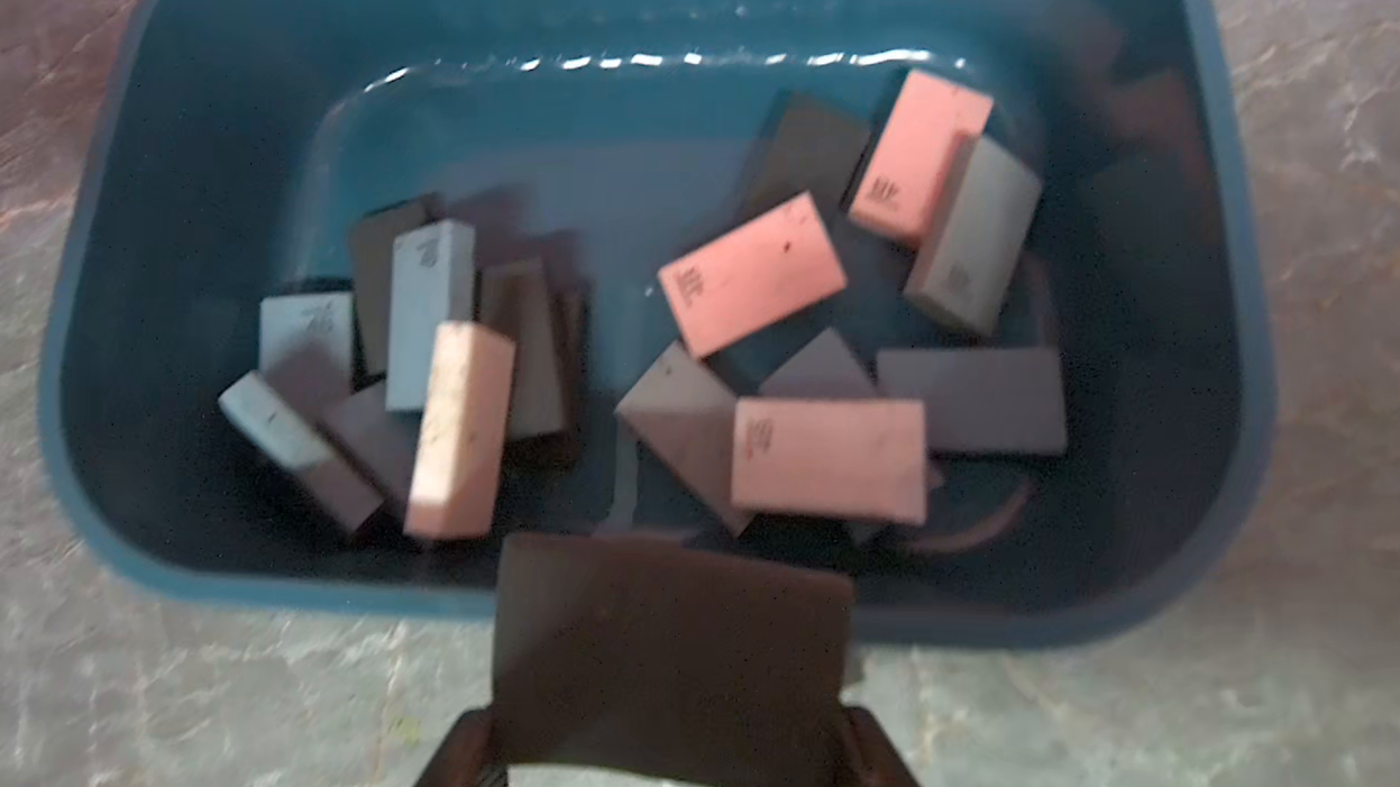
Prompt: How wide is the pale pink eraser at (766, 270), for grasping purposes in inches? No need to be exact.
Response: 1 inch

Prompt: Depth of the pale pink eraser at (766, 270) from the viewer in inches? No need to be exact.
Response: 8 inches

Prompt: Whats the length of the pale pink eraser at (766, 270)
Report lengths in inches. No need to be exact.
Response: 2 inches

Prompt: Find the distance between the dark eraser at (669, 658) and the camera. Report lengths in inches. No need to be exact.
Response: 4 inches

